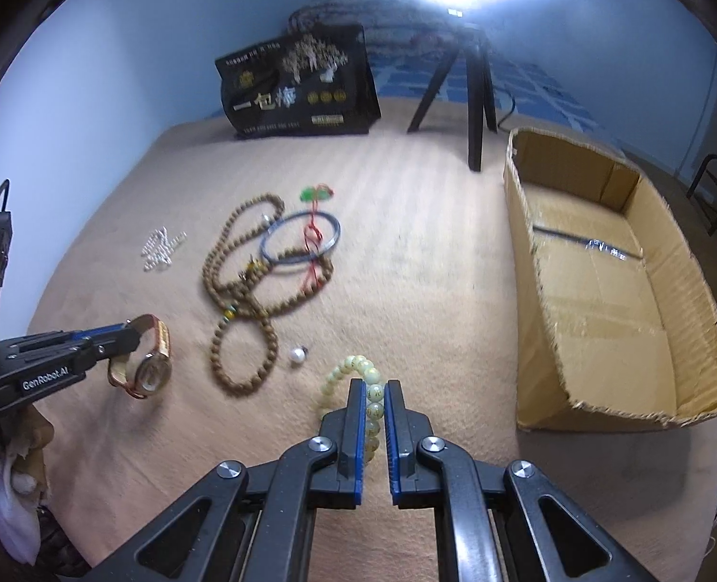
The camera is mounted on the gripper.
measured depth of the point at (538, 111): 44 centimetres.
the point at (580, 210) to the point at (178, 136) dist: 73 centimetres.
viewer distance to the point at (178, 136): 50 centimetres.
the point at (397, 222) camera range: 25 centimetres.
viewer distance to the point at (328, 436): 8 centimetres.
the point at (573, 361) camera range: 15 centimetres.
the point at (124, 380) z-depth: 16 centimetres.
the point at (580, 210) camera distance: 23 centimetres.
